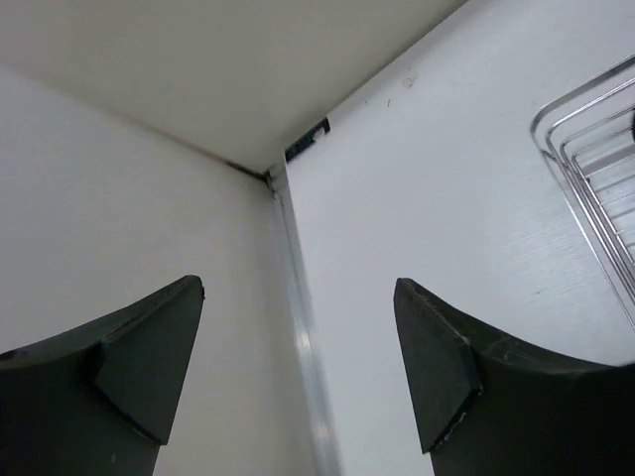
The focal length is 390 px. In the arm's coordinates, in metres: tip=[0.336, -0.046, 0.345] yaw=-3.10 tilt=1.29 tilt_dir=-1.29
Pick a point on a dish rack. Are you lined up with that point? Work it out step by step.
Dish rack: pixel (582, 136)
Spot straight below the gripper: (515, 338)
Error right in the image: about 0.094 m
Error up in the image: about 0.195 m
Image right, in the arm's axes = (cos(yaw), sin(yaw)) = (cos(-3.10), sin(-3.10)) = (-0.999, -0.042)
Image up, in the arm's axes = (-sin(yaw), cos(yaw)) = (0.042, -0.999)
Move = error right * image right + error up * image up = 0.094 * (-0.999, -0.042) + 0.195 * (0.042, -0.999) = (-0.086, -0.199) m
New position = tip + move = (0.336, -0.046) + (-0.086, -0.199) = (0.250, -0.245) m
Distance to move = sqrt((-0.086)^2 + (-0.199)^2) = 0.217 m
Lined up (within 0.02 m)? 0.217 >= 0.02, so no
